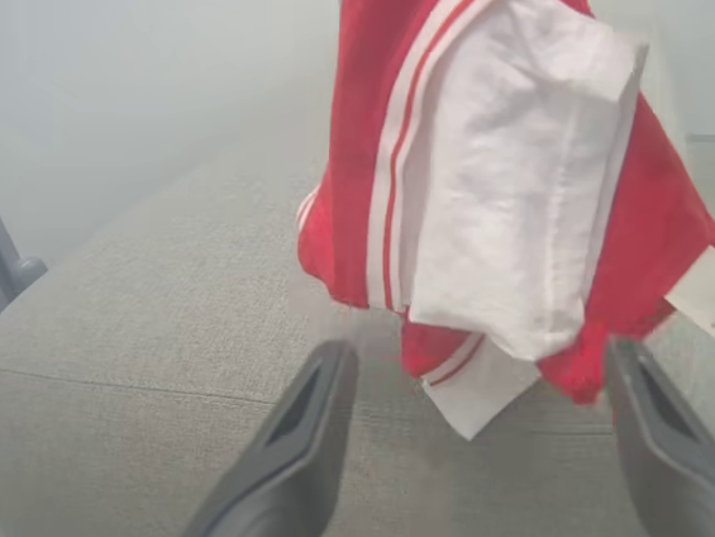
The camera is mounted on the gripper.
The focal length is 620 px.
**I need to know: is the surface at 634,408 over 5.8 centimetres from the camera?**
Yes

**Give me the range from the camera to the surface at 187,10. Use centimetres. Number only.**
106.8

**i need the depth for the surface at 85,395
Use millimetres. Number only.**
439

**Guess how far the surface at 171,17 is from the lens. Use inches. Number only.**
41.0

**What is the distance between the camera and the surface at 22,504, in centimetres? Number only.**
48.9

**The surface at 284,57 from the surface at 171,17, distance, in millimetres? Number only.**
321

